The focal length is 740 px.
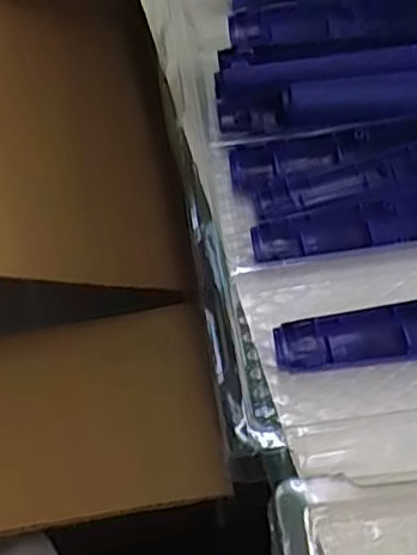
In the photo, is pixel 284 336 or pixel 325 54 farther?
pixel 325 54

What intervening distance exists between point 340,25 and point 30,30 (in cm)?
39.4

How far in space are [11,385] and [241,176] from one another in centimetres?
37.5

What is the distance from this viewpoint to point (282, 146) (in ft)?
1.594

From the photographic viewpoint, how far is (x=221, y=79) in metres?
0.512

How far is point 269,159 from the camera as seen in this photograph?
487 mm

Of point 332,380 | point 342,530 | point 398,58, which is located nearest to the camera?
point 342,530

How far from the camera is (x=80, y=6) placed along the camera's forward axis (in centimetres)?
77.0

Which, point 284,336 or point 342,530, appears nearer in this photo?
point 342,530

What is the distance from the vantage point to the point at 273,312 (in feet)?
1.427

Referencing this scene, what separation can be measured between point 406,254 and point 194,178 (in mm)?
144

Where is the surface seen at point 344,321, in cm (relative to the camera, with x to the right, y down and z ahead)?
(7.7, 2.5, 41.5)

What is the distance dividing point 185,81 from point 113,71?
36.2 cm

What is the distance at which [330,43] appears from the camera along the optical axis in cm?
52.1

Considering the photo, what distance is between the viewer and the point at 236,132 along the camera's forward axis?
504 mm

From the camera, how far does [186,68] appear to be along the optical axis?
54.1 centimetres

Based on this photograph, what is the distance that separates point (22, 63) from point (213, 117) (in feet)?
1.341

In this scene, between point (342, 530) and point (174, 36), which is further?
point (174, 36)

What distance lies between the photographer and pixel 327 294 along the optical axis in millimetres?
443

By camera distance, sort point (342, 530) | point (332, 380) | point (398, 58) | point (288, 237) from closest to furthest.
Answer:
point (342, 530)
point (332, 380)
point (288, 237)
point (398, 58)

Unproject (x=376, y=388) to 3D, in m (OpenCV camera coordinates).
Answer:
(0.093, 0.061, 0.406)

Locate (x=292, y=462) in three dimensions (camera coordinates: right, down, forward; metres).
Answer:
(0.042, 0.092, 0.367)

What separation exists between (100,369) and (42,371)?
0.194ft
